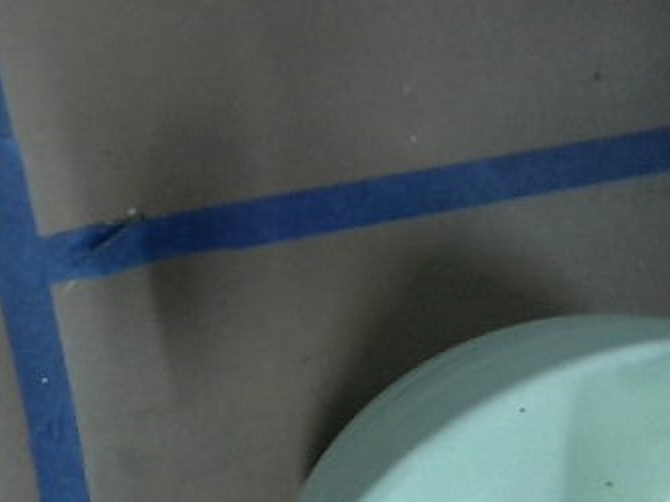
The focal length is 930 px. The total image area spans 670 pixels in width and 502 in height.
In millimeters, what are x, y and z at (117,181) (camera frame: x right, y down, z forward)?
(-42, -14, 178)

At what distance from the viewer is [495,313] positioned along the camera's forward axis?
0.685 feet

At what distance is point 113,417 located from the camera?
19.3 cm

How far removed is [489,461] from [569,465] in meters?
0.020

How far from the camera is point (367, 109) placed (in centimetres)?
18.7

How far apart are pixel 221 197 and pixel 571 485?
0.355 ft

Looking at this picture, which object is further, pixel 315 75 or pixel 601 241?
pixel 601 241

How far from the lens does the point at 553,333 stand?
18.4 centimetres

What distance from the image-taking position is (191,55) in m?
0.174

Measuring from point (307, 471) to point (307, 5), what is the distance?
102 millimetres

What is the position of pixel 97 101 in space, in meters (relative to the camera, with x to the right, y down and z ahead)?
(-0.045, -0.028, 0.172)

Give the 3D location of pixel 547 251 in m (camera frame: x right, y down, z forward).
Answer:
(0.046, 0.000, 0.207)

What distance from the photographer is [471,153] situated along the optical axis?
0.195 meters

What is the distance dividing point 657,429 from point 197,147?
0.393 ft

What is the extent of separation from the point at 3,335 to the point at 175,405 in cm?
3.9

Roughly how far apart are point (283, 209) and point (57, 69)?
52 mm

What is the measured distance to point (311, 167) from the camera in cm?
18.7

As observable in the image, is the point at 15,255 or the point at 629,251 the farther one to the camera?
the point at 629,251

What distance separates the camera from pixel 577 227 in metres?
0.207

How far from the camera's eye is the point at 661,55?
0.200 metres
